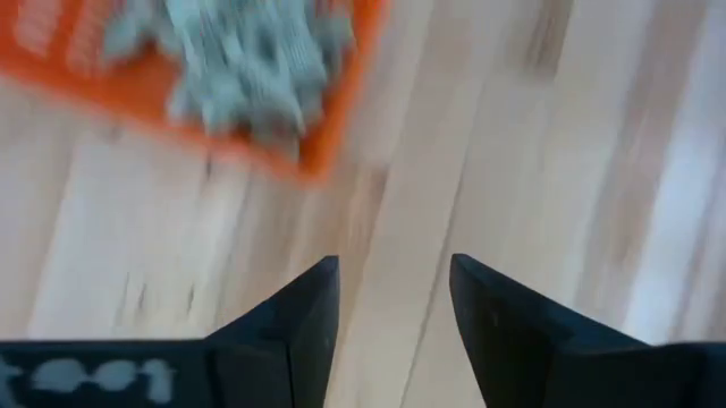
Prompt: How far off are the gripper fingertips from the orange tray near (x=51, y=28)? In millimeters, please. Return JSON.
Response: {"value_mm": 198}

